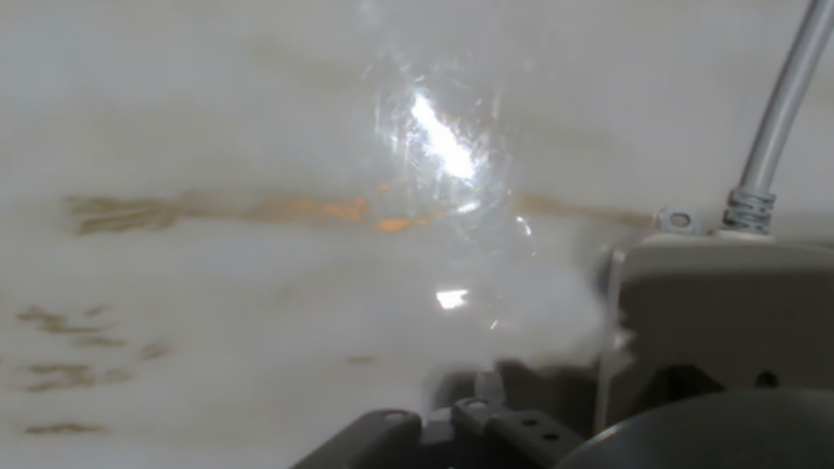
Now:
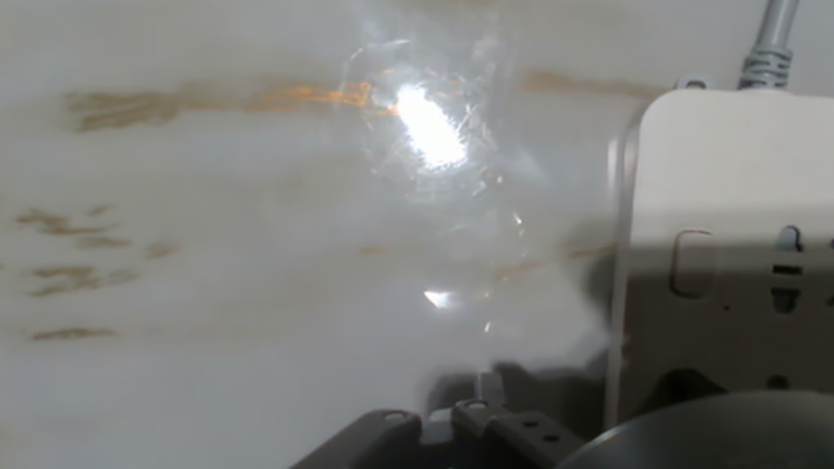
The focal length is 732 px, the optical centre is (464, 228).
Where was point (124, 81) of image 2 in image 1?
[125, 187]
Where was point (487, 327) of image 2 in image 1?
hidden
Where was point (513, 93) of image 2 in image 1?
[504, 214]
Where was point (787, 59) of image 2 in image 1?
[770, 201]
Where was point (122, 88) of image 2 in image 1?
[123, 193]
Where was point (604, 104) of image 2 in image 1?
[592, 229]
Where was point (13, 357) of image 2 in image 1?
[9, 449]
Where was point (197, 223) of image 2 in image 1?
[191, 327]
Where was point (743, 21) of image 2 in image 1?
[730, 156]
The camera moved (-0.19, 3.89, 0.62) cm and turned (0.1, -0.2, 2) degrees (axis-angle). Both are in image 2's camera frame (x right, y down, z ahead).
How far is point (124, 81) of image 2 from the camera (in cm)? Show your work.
In image 1: (125, 187)
Lens distortion: small
With the camera's turn undone = (125, 187) rotated by (-0.1, 0.2, -2) degrees = (127, 200)
Parallax in y = 200 - 81 = 119 px
Pixels from centre = 200 - 228 = -28 px
Depth = (focal length * move down - pixels from centre * move ahead) / parallax = (732 * 3.89 - (-28) * 0.62) / 119 = (2847.48 - (-17.36)) / 119 = 2864.84 / 119 = 24.1 cm
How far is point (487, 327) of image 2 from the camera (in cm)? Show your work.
In image 1: hidden, so can't triangulate
Depth by eye ~ 24.1 cm
